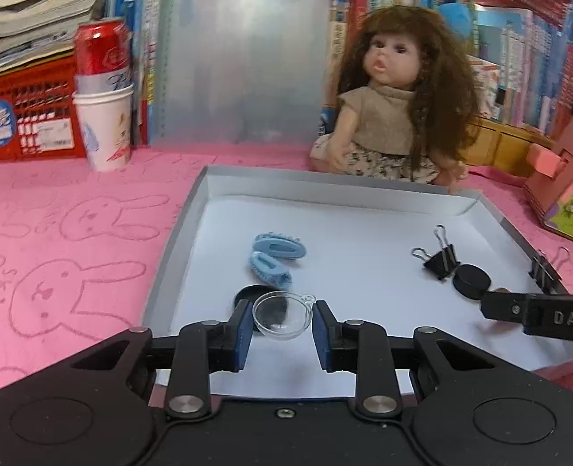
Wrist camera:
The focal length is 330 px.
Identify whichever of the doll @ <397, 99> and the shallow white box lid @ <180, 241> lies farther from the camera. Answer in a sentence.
Measured from the camera, the farther of the doll @ <397, 99> and the shallow white box lid @ <180, 241> is the doll.

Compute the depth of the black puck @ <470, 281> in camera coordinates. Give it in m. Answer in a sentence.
In camera coordinates, the black puck @ <470, 281> has a depth of 0.231m.

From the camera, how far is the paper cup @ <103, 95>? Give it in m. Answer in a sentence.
From where the picture was taken, the paper cup @ <103, 95> is about 0.301m away.

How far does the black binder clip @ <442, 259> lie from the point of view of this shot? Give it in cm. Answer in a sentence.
The estimated depth of the black binder clip @ <442, 259> from the camera is 24.8cm.

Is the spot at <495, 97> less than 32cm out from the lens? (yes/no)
No

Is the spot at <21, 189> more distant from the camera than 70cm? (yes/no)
No

